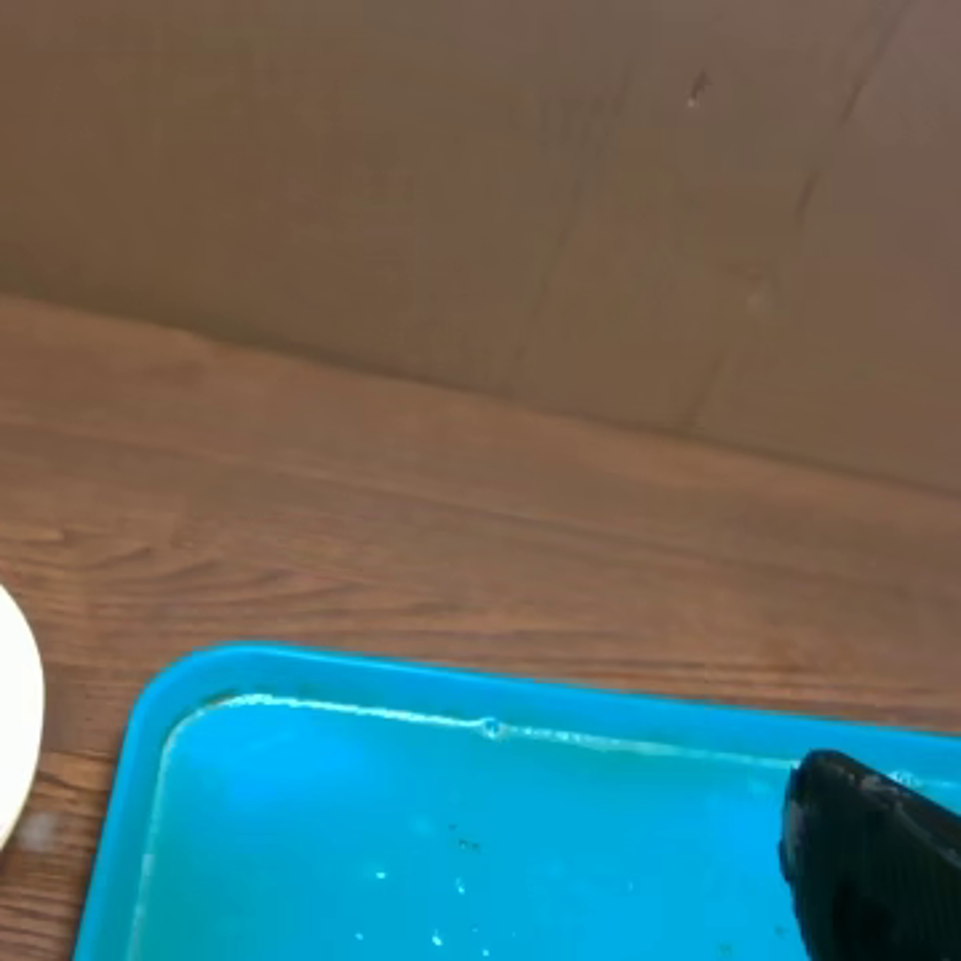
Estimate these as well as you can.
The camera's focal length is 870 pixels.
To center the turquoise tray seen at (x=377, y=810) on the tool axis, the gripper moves 0.4 cm to the right and 15.7 cm down.
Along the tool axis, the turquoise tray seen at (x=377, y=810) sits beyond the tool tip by 14.4 cm.
